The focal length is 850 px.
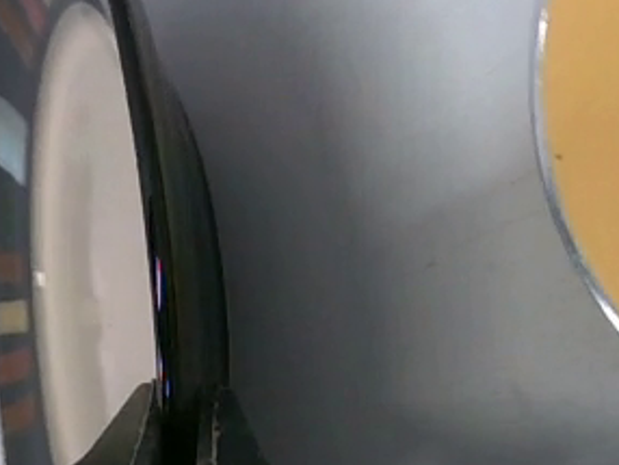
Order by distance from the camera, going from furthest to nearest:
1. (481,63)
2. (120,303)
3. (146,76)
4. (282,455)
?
(120,303), (282,455), (481,63), (146,76)

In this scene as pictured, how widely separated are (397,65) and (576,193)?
8.0 cm

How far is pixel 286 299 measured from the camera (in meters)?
0.205

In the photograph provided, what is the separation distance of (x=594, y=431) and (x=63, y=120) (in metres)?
0.170

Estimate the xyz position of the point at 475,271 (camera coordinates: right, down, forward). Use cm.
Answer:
(3.1, 0.8, 16.5)

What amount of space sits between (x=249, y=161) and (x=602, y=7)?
0.383 ft

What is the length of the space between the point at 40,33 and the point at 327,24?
8.9 centimetres

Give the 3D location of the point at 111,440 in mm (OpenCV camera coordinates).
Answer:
(-27, 29, 113)

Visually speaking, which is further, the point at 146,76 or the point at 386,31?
the point at 386,31

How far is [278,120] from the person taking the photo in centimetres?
20.9

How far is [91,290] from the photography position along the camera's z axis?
0.250m

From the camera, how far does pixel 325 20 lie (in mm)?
198

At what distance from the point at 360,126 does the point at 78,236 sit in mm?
105

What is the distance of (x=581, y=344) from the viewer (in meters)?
0.148

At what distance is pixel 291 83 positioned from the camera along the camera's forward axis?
20.5 centimetres

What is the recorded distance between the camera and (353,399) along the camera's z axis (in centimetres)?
18.8

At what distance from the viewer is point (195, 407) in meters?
0.132

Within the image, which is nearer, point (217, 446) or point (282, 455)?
point (217, 446)

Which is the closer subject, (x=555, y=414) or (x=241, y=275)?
(x=555, y=414)

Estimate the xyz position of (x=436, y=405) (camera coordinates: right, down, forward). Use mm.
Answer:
(25, 35, 171)

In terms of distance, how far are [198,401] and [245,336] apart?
0.272 feet

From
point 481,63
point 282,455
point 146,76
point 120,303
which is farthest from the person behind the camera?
point 120,303

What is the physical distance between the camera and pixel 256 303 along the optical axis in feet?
0.700
